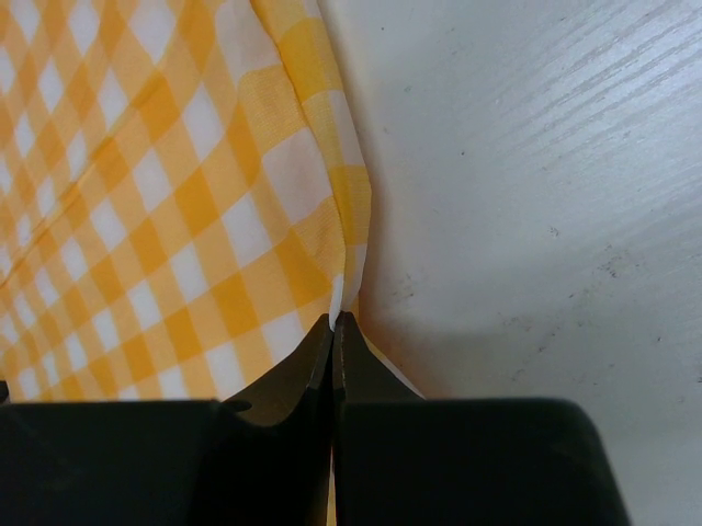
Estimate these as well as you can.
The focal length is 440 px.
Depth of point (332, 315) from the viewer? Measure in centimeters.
14.1 cm
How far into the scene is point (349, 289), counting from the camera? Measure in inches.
5.8 in
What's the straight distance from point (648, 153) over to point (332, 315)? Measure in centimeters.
9.8 cm
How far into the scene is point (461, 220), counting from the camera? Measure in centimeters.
13.8 cm
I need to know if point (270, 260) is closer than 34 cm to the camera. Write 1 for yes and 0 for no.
1
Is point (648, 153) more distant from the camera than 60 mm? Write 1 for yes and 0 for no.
1
